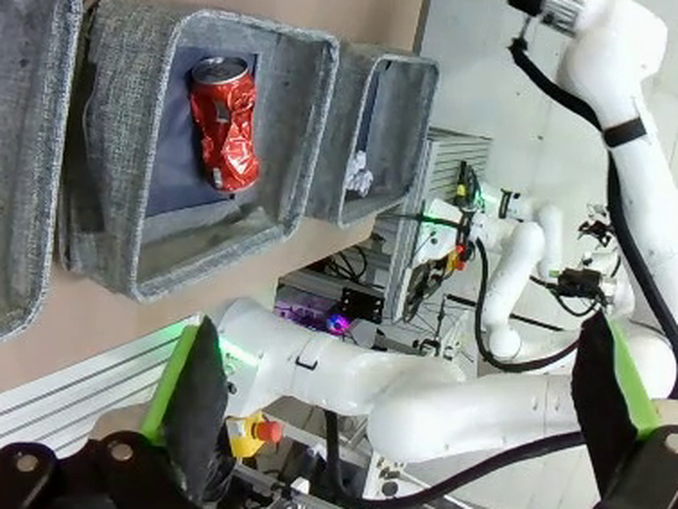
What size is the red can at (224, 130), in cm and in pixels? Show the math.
Actual span ≈ 12.6 cm
Edges: (221, 57), (227, 190)
Span in the image = sqrt((227 - 221)^2 + (190 - 57)^2) = 133 px
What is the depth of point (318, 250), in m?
0.95
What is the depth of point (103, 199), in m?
0.43
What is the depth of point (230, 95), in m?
0.56
